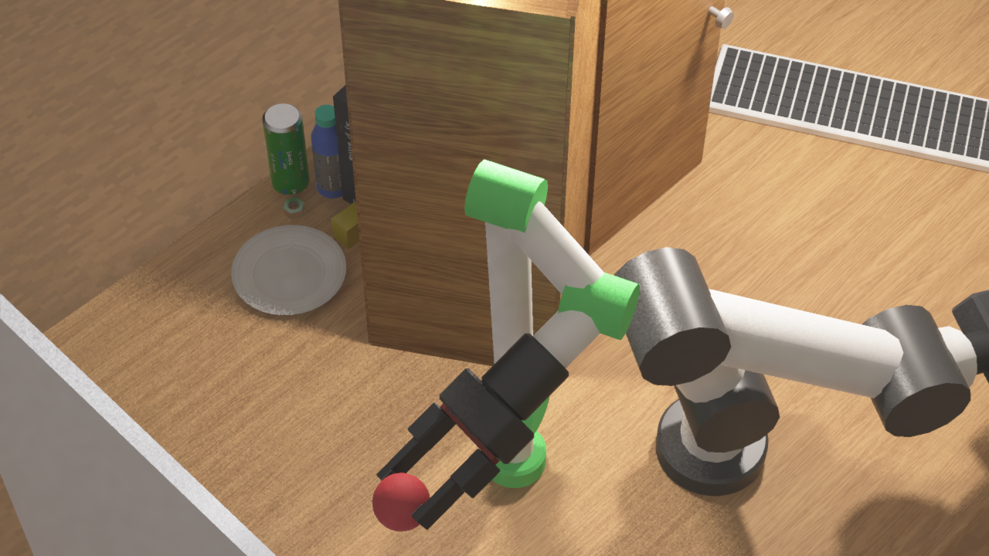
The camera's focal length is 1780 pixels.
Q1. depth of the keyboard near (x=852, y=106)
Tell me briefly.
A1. It's 2.53 meters away.

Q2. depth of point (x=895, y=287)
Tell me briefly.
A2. It's 2.35 meters away.

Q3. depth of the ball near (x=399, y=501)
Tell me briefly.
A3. It's 1.71 meters away.

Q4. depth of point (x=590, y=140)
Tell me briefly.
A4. It's 2.19 meters away.

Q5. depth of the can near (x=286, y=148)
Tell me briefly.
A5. It's 2.37 meters away.

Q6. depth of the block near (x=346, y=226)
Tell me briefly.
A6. It's 2.36 meters away.

